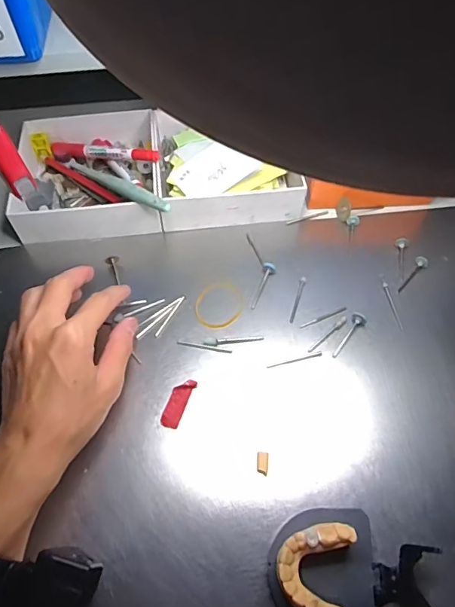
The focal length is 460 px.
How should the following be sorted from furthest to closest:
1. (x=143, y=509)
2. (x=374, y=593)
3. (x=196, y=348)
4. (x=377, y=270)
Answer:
(x=377, y=270) > (x=196, y=348) > (x=143, y=509) > (x=374, y=593)

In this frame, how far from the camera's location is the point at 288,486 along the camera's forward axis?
30.2 centimetres

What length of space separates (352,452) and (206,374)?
11.7cm

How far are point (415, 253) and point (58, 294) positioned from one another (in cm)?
29.9

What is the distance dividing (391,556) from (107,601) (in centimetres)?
17.4

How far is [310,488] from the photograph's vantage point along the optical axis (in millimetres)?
302

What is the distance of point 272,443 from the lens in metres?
0.314

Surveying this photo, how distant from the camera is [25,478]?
253 mm

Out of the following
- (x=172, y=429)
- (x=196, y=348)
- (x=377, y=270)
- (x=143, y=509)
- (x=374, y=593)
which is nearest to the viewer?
(x=374, y=593)

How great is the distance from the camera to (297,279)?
39.0 centimetres

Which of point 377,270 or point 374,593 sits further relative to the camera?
point 377,270

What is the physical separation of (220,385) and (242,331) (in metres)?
0.049

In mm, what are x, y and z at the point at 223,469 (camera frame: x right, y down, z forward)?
(-3, 113, 307)

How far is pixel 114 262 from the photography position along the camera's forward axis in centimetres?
39.9

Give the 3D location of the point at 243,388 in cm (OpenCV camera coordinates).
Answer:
(1.2, 6.3, 33.6)

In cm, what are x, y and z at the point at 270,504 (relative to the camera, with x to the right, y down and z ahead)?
(2.8, 13.2, 29.7)

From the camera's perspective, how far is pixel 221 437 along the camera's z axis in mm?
318

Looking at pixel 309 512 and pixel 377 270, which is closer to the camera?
pixel 309 512

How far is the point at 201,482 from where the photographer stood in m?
0.304

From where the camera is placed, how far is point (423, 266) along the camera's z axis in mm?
397

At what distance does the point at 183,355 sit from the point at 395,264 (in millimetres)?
199

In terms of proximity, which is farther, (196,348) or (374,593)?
(196,348)

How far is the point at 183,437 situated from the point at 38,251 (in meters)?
0.229
